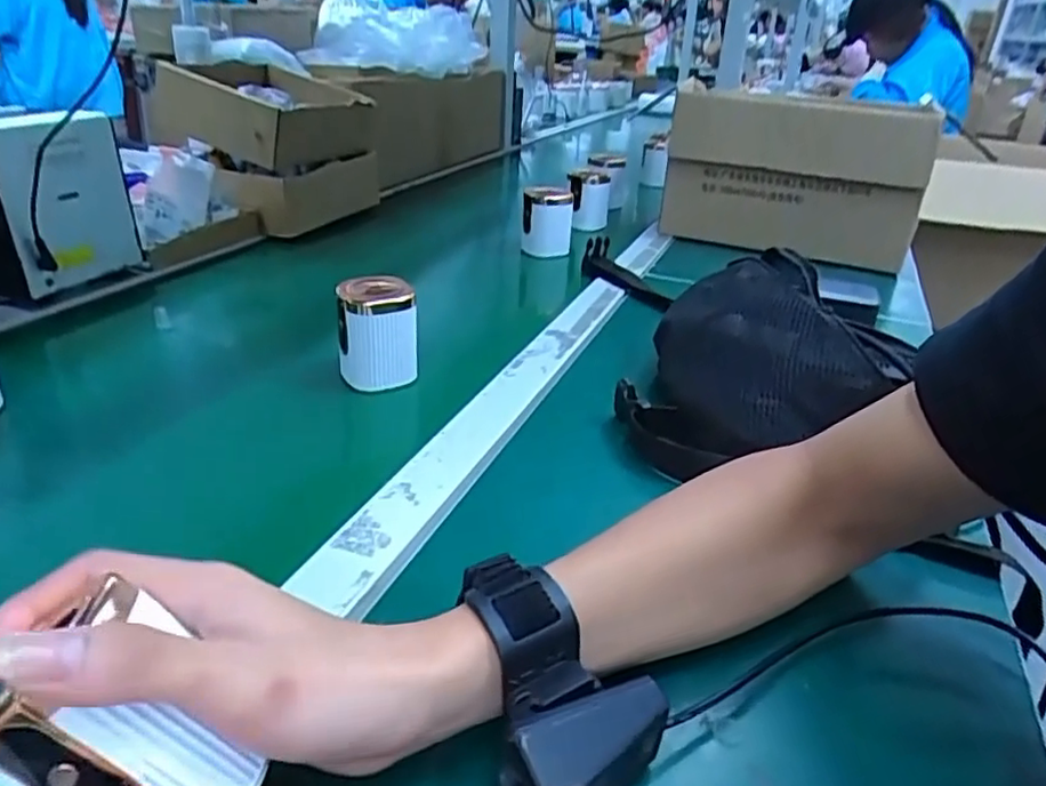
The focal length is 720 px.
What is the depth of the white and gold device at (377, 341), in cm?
55.7
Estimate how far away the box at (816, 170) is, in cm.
92.4
